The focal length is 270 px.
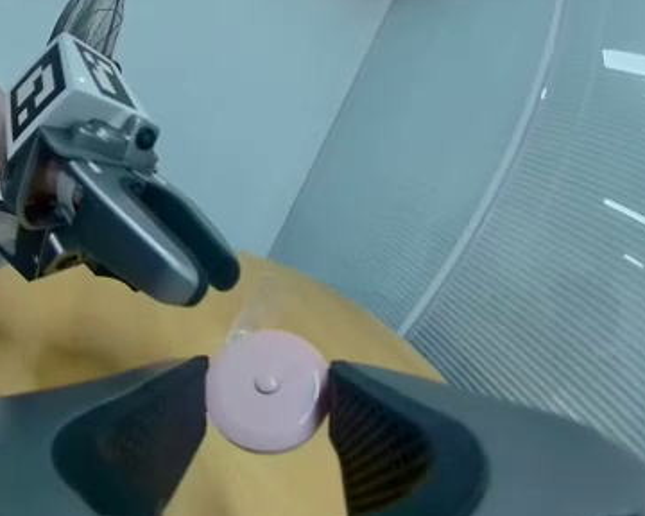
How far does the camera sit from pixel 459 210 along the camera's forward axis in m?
0.934

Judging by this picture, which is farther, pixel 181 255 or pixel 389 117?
pixel 389 117

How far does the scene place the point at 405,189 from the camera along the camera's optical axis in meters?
1.125

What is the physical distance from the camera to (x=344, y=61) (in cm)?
145.3

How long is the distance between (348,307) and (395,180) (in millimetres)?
659

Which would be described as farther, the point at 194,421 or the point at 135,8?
the point at 135,8

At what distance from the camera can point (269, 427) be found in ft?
0.309

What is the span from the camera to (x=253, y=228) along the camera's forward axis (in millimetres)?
1742

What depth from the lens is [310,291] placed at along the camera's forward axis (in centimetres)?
77.2

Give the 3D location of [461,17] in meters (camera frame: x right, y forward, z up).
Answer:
(0.728, 0.958, 1.108)

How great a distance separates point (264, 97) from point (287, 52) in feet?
1.022

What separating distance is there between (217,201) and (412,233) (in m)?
1.144

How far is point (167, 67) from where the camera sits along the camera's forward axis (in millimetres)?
1075

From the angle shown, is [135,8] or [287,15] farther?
[287,15]

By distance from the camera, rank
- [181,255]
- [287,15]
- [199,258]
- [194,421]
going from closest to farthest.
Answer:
[194,421]
[181,255]
[199,258]
[287,15]

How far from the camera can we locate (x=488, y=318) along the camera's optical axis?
0.811 metres

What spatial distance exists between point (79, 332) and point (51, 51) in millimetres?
321

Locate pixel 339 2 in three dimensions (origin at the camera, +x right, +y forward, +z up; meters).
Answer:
(0.181, 1.278, 1.585)

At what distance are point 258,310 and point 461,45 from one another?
138.5 centimetres

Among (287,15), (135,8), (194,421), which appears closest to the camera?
(194,421)

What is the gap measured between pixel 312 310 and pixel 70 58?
646 millimetres

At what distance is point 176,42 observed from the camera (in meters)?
1.029

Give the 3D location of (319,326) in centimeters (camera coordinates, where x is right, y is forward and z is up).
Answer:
(-0.4, 62.3, -15.9)
